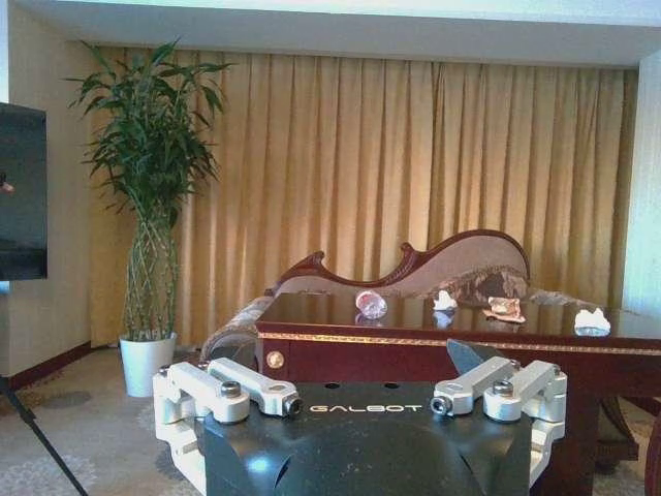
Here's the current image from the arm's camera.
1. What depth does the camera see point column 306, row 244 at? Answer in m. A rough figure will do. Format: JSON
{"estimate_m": 3.2}
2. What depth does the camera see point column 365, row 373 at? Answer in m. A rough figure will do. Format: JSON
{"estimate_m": 1.0}
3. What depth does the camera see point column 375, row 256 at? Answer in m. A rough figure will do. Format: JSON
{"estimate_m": 3.2}
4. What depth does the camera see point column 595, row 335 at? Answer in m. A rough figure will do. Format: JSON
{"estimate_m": 1.0}
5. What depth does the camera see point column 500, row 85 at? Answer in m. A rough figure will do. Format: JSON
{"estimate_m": 3.1}
